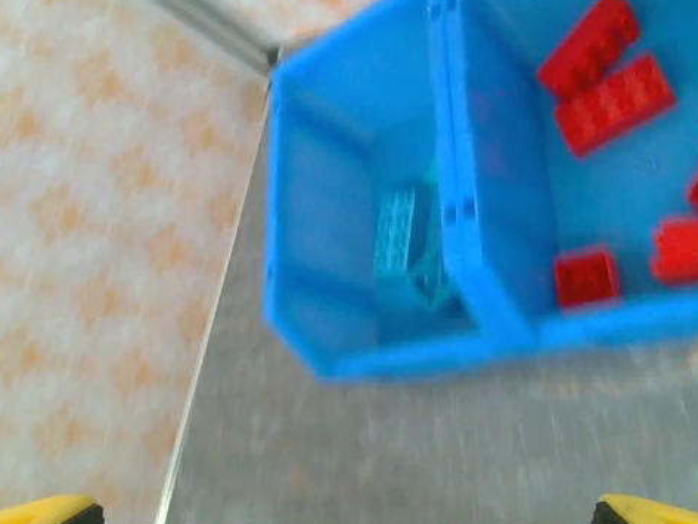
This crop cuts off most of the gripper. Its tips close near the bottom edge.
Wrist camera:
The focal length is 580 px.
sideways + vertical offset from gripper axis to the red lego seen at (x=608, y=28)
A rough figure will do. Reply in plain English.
Move the gripper 17cm to the right and 7cm up.
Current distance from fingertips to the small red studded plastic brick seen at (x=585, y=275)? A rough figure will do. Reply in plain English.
The small red studded plastic brick seen at (x=585, y=275) is 29cm away.
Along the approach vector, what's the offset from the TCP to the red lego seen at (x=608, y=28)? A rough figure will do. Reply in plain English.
Approx. 33cm.
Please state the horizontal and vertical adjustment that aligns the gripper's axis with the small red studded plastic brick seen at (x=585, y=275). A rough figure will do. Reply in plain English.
To line the gripper up with the small red studded plastic brick seen at (x=585, y=275) in its own frame, it should move 14cm to the right and 6cm down.
